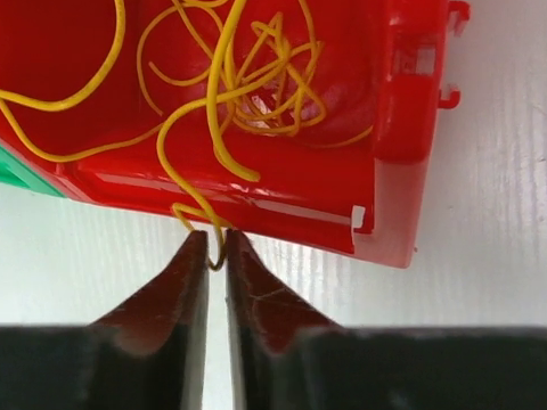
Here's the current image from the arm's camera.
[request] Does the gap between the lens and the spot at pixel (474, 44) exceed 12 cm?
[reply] Yes.
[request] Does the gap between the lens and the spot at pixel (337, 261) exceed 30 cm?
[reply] No.
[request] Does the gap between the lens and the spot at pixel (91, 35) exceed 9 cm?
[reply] Yes.
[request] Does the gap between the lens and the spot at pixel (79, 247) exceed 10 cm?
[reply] Yes.
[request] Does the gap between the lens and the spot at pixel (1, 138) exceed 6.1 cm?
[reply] Yes.
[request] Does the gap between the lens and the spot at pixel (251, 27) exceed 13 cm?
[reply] Yes.
